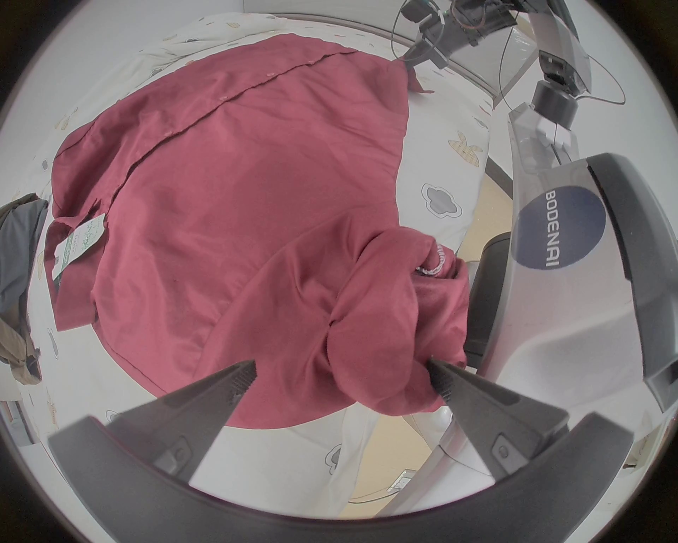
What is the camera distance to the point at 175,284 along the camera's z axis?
0.11 metres

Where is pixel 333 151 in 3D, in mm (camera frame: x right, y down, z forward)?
(-6, -117, 158)

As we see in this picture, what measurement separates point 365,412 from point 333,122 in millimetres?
281

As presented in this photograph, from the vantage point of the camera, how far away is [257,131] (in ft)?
0.51

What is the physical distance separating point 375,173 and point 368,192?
0.03 meters

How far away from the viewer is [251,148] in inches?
5.90

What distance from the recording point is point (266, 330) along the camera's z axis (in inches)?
4.48

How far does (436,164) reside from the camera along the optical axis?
193 millimetres

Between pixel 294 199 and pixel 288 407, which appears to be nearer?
pixel 288 407

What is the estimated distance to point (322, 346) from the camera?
0.368 feet

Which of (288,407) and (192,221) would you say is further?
(192,221)

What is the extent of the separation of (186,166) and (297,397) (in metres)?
0.23

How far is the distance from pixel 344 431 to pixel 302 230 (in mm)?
157

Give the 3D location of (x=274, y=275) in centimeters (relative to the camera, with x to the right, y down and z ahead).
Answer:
(-4.5, 0.2, 12.3)

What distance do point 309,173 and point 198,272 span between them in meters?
0.12

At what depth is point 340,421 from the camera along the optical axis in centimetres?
11.4

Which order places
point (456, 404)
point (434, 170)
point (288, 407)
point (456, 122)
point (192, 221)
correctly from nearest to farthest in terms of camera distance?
1. point (456, 404)
2. point (288, 407)
3. point (192, 221)
4. point (434, 170)
5. point (456, 122)

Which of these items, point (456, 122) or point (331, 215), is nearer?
point (331, 215)

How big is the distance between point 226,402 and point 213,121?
0.909 ft

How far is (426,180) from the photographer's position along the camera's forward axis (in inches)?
7.09

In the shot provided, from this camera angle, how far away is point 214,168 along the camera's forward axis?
13.9 cm

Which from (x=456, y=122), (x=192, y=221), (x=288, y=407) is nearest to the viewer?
(x=288, y=407)

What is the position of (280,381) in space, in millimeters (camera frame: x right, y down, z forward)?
(-38, 71, 106)
